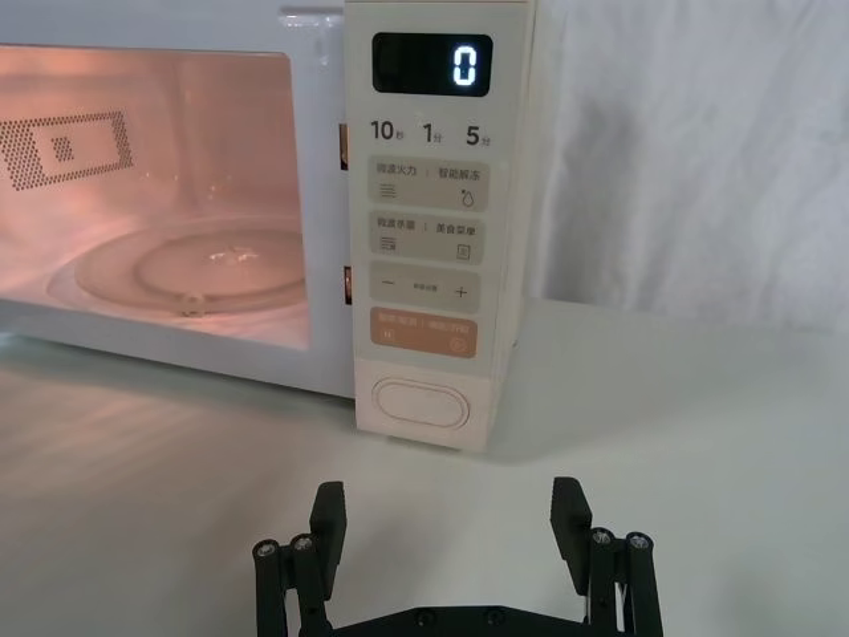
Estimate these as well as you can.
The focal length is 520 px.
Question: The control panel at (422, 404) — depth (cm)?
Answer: ~30.3 centimetres.

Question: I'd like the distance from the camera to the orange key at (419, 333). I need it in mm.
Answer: ~283 millimetres.

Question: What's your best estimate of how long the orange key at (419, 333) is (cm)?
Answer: ~5.9 centimetres.

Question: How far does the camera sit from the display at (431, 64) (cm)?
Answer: ~22.4 centimetres.

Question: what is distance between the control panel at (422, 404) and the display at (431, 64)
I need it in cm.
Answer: ~17.7 centimetres.

